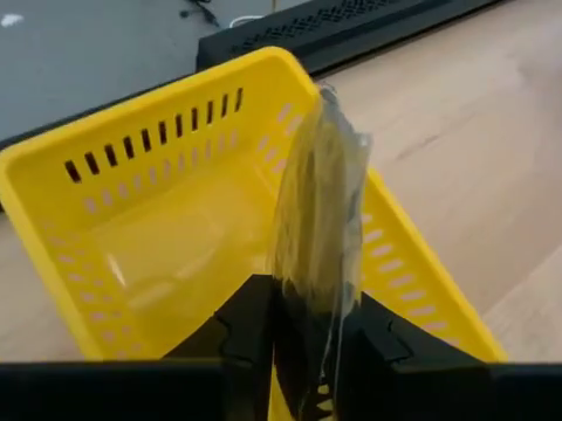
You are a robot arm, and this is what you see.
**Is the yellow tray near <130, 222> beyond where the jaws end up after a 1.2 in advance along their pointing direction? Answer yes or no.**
yes

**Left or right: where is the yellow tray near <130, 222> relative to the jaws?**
left

